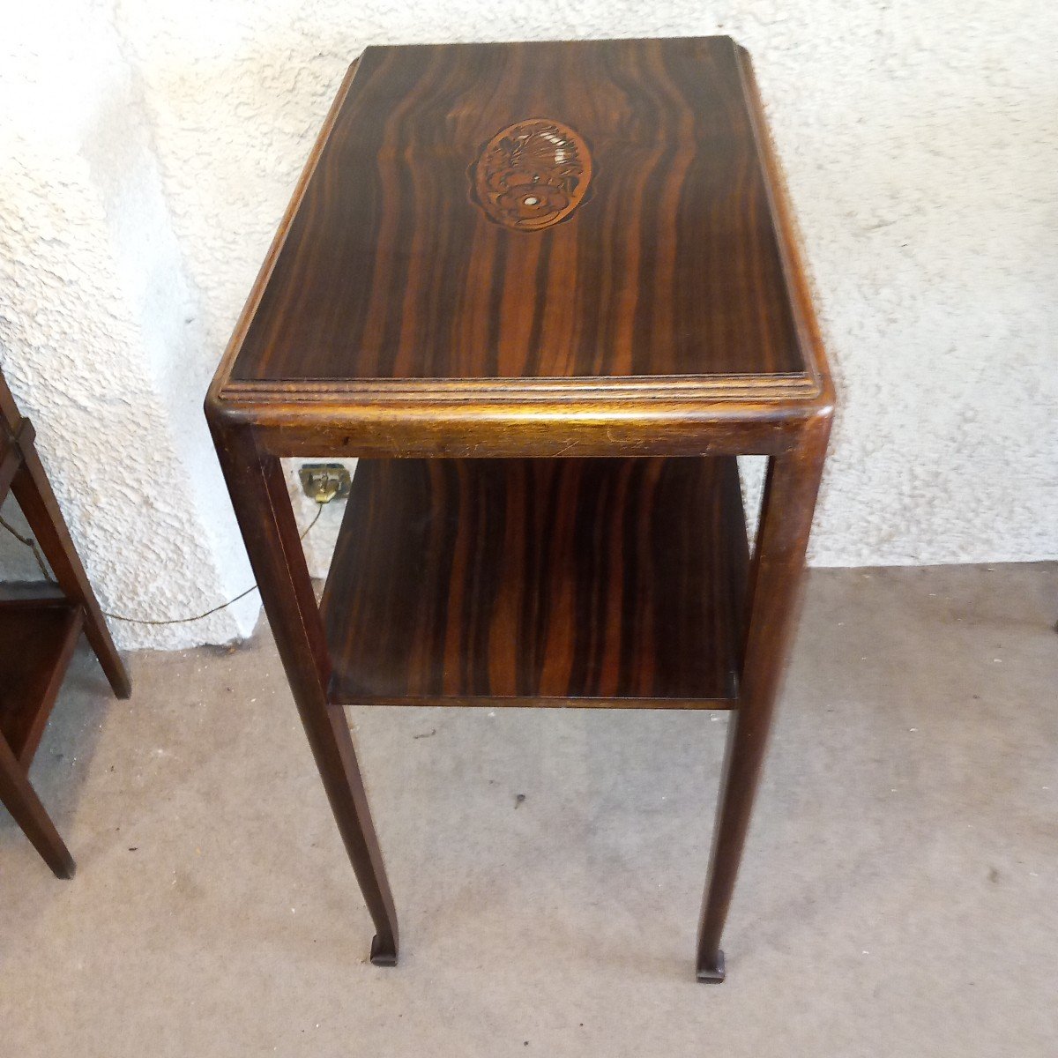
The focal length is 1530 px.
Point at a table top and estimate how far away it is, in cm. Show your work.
Position in the image: (533, 236)
Edges: (263, 270), (783, 211)
Size in pixels = √((783 − 263)² + (270 − 211)²) = 523 px
Actual size ≈ 41.7 cm
Distance from the camera = focal length × actual size ÷ size in pixels = 1530 × 41.7 ÷ 523 = 122.0 cm
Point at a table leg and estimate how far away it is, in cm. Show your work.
Position in the image: (761, 672)
Edges: (702, 977), (815, 422)
Size in pixels = √((815 − 702)² + (977 − 422)²) = 566 px
Actual size ≈ 45.9 cm
Distance from the camera = focal length × actual size ÷ size in pixels = 1530 × 45.9 ÷ 566 = 124.1 cm
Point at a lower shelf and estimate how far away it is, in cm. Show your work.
Position in the image: (538, 584)
Edges: (324, 591), (744, 577)
Size in pixels = √((744 − 324)² + (591 − 577)²) = 420 px
Actual size ≈ 39.4 cm
Distance from the camera = focal length × actual size ÷ size in pixels = 1530 × 39.4 ÷ 420 = 143.5 cm
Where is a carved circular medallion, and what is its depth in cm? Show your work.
Position in the image: (531, 175)
Edges: (478, 204), (586, 144)
Size in pixels = √((586 − 478)² + (204 − 144)²) = 124 px
Actual size ≈ 10.5 cm
Distance from the camera = focal length × actual size ÷ size in pixels = 1530 × 10.5 ÷ 124 = 129.6 cm
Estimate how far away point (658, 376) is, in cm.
109.8
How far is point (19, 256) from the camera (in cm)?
157.5
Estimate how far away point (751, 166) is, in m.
1.277
